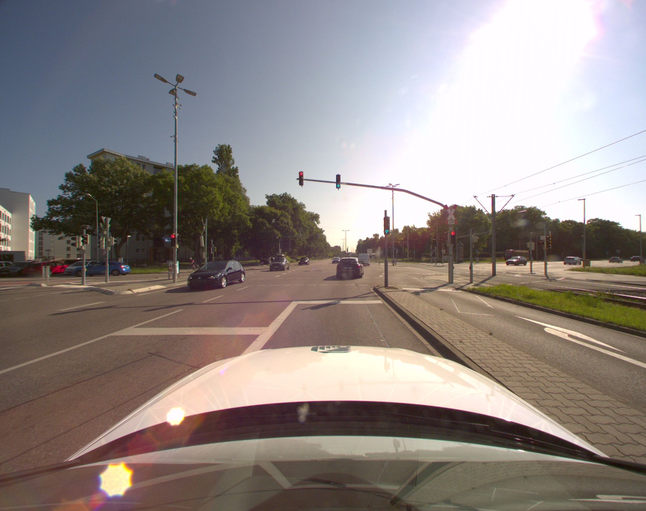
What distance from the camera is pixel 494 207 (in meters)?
21.7

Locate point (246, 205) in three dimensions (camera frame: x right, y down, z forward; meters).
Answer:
(-16.09, -9.50, 47.70)

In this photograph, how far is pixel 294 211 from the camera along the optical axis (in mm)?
54833

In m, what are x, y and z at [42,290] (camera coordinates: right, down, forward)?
(-15.45, 1.95, 13.12)

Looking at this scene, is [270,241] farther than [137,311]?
Yes

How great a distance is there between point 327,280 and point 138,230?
1791 inches

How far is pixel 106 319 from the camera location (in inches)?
250

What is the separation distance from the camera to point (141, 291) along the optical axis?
11.8 metres

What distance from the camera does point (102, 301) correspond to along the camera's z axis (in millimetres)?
9031

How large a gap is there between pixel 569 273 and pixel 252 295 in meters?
27.7

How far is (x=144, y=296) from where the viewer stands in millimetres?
10165

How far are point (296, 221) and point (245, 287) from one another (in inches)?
1701

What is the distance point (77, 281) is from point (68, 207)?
29344mm

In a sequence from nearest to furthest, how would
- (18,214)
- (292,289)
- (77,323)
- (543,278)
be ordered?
1. (77,323)
2. (292,289)
3. (543,278)
4. (18,214)

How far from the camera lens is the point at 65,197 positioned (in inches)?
1450

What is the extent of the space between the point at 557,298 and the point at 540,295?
79 centimetres

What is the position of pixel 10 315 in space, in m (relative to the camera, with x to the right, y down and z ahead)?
(-9.31, 1.77, 7.11)

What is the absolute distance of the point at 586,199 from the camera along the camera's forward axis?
2968 cm

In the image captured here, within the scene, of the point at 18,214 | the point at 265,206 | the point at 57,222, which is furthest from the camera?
the point at 18,214

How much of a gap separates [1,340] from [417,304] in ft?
30.7

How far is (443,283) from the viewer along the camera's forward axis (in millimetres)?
14191

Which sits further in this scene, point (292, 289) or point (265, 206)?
point (265, 206)

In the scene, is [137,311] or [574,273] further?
[574,273]
